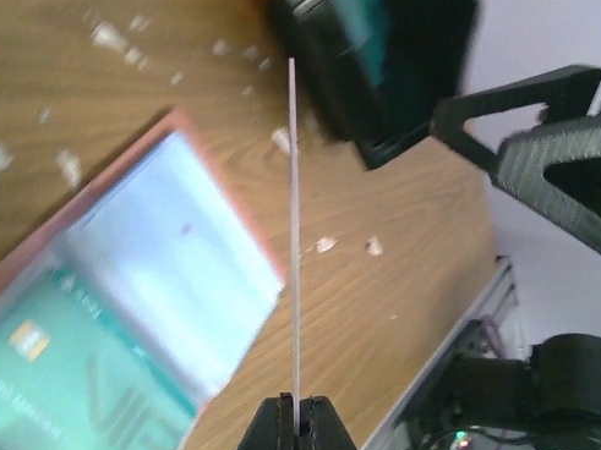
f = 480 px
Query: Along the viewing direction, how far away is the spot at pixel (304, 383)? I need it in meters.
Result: Around 0.274 m.
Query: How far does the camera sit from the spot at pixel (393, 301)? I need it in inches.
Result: I'd say 15.0 in.
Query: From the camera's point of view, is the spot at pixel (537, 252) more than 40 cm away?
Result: Yes
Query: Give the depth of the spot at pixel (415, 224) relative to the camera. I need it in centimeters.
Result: The camera is 43.5 cm from the spot at pixel (415, 224).
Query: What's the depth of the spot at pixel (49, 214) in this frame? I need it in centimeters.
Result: Estimated at 16.7 cm.
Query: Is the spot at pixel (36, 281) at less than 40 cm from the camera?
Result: Yes
